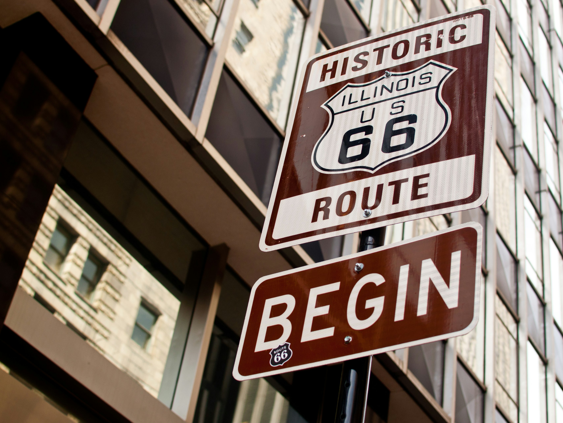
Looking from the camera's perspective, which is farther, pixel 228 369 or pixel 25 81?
pixel 228 369

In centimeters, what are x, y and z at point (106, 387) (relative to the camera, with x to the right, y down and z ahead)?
(-155, 156, 595)

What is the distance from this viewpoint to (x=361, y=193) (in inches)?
131

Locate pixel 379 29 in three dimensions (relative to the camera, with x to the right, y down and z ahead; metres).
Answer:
(1.72, -3.18, 11.70)

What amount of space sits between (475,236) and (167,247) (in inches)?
206

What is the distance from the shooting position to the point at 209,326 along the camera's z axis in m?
7.42

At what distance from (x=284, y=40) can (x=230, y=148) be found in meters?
2.43

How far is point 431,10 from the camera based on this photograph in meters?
14.7

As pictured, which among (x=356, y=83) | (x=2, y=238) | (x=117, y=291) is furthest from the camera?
(x=117, y=291)

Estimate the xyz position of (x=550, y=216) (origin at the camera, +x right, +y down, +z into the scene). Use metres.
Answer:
(7.62, 0.14, 18.91)

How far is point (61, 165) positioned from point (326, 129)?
297cm

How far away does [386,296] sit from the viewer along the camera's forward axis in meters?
2.83

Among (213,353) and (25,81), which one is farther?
(213,353)

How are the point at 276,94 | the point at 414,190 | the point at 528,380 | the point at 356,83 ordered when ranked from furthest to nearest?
1. the point at 528,380
2. the point at 276,94
3. the point at 356,83
4. the point at 414,190

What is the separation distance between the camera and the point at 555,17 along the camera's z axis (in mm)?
25560

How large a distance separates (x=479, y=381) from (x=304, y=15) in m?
7.34

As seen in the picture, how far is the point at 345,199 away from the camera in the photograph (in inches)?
132

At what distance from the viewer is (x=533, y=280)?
16.6 m

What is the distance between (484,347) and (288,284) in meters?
10.9

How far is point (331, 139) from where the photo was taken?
3791 mm

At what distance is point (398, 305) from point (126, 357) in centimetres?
433

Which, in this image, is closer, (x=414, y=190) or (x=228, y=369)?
(x=414, y=190)

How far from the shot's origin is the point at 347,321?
283cm
